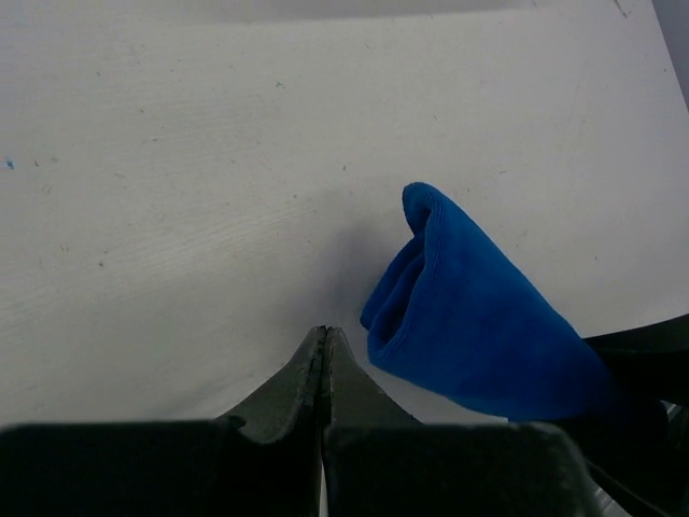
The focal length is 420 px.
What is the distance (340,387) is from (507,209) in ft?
1.04

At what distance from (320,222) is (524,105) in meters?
0.26

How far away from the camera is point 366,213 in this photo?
298mm

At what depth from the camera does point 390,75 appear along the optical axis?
32.7 cm

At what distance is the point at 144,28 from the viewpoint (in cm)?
24.5

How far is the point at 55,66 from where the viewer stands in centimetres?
22.0

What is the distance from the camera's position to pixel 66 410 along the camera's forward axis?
20.1 cm

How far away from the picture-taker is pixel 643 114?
50.6 centimetres

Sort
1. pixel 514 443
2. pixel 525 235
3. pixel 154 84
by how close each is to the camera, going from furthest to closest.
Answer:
pixel 525 235 → pixel 154 84 → pixel 514 443

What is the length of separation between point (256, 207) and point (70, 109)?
110 mm

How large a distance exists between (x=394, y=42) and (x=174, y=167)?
0.20 metres

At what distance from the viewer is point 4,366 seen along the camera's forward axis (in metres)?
0.19

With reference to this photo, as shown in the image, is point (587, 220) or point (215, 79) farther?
point (587, 220)

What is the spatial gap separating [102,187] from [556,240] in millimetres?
368

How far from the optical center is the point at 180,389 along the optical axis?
0.740 feet

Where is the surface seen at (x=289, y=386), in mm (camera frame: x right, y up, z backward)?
(-14, -27, -91)

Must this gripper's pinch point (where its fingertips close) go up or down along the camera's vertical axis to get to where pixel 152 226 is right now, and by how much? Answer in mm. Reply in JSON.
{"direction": "up", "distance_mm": 44}

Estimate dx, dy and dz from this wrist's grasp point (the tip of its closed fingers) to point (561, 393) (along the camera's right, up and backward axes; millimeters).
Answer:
(102, -34, -38)

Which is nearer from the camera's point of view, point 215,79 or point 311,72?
point 215,79

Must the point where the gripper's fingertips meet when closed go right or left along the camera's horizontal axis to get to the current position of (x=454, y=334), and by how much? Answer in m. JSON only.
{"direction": "right", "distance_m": 0.052}

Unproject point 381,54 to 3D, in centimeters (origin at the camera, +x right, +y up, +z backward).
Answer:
(2.4, 16.2, -32.6)

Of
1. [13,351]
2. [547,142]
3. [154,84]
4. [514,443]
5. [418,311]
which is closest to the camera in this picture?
[514,443]

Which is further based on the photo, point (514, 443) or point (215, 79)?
point (215, 79)

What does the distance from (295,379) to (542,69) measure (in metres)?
0.45

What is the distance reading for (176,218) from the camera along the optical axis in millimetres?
238

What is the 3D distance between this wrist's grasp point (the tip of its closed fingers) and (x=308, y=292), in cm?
12.2

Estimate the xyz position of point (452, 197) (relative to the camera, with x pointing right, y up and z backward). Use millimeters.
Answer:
(82, 52, -339)
